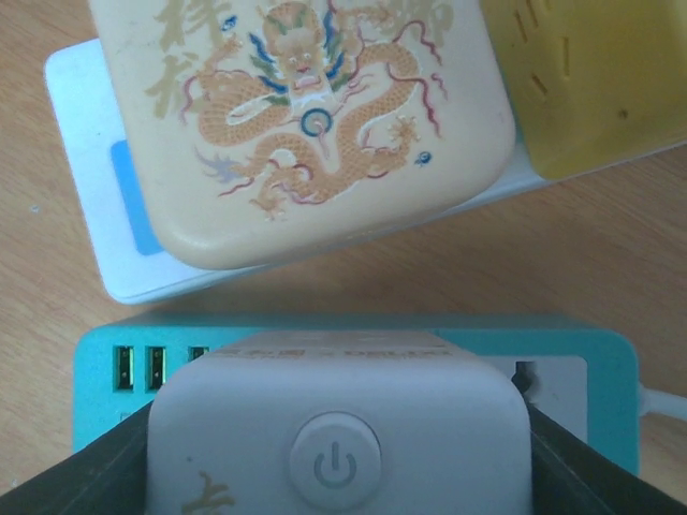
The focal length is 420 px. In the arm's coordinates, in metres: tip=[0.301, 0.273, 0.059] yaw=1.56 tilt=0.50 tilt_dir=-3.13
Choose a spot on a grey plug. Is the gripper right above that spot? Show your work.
Grey plug: pixel (336, 424)
Going straight down, the gripper lands at: (343, 403)
Error right in the picture: about 0.000 m
Error up in the picture: about 0.008 m, after correcting for the viewing angle (in raw pixels, the point is below the landing spot)
Picture right, in the arm's axes = (cos(yaw), sin(yaw)) = (cos(1.56), sin(1.56)) = (0.011, 1.000)
Picture up, in the arm's axes = (-sin(yaw), cos(yaw)) = (-1.000, 0.011)
Move = error right * picture right + error up * picture up = 0.000 * (0.011, 1.000) + 0.008 * (-1.000, 0.011) = (-0.008, 0.000) m
Goal = tip + move = (0.301, 0.273) + (-0.008, 0.000) = (0.293, 0.273) m
Length of the move = sqrt((-0.008)^2 + 0.000^2) = 0.008 m
Lined up (within 0.02 m)? 0.008 < 0.02, so yes
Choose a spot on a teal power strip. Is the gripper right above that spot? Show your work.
Teal power strip: pixel (601, 365)
Going straight down, the gripper lands at: (343, 403)
Error right in the picture: about 0.071 m
Error up in the picture: about 0.005 m
Picture right, in the arm's axes = (cos(yaw), sin(yaw)) = (cos(1.56), sin(1.56)) = (0.011, 1.000)
Picture up, in the arm's axes = (-sin(yaw), cos(yaw)) = (-1.000, 0.011)
Move = error right * picture right + error up * picture up = 0.071 * (0.011, 1.000) + 0.005 * (-1.000, 0.011) = (-0.004, 0.071) m
Goal = tip + move = (0.301, 0.273) + (-0.004, 0.071) = (0.297, 0.344) m
Length of the move = sqrt((-0.004)^2 + 0.071^2) = 0.071 m
Lined up (within 0.02 m)? 0.071 >= 0.02, so no
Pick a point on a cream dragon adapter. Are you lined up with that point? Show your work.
Cream dragon adapter: pixel (311, 117)
Going straight down, the gripper lands at: (343, 403)
Error right in the picture: about -0.004 m
Error up in the picture: about 0.051 m
Picture right, in the arm's axes = (cos(yaw), sin(yaw)) = (cos(1.56), sin(1.56)) = (0.011, 1.000)
Picture up, in the arm's axes = (-sin(yaw), cos(yaw)) = (-1.000, 0.011)
Move = error right * picture right + error up * picture up = -0.004 * (0.011, 1.000) + 0.051 * (-1.000, 0.011) = (-0.051, -0.003) m
Goal = tip + move = (0.301, 0.273) + (-0.051, -0.003) = (0.250, 0.270) m
Length of the move = sqrt((-0.051)^2 + (-0.003)^2) = 0.051 m
Lined up (within 0.02 m)? 0.051 >= 0.02, so no
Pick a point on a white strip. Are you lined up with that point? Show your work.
White strip: pixel (92, 231)
Going straight down, the gripper lands at: (343, 403)
Error right in the picture: about -0.072 m
Error up in the picture: about 0.041 m
Picture right, in the arm's axes = (cos(yaw), sin(yaw)) = (cos(1.56), sin(1.56)) = (0.011, 1.000)
Picture up, in the arm's axes = (-sin(yaw), cos(yaw)) = (-1.000, 0.011)
Move = error right * picture right + error up * picture up = -0.072 * (0.011, 1.000) + 0.041 * (-1.000, 0.011) = (-0.042, -0.072) m
Goal = tip + move = (0.301, 0.273) + (-0.042, -0.072) = (0.259, 0.201) m
Length of the move = sqrt((-0.042)^2 + (-0.072)^2) = 0.083 m
Lined up (within 0.02 m)? 0.083 >= 0.02, so no
